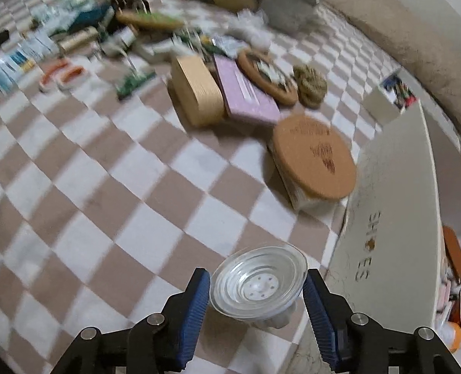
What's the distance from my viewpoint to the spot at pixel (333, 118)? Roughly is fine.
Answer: About 30 centimeters
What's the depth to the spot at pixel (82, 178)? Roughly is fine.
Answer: About 17 centimeters
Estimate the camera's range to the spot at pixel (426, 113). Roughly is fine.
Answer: About 20 centimeters
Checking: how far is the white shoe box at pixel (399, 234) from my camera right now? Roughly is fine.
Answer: About 13 centimeters
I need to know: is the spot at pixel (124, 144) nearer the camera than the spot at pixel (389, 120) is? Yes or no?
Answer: Yes
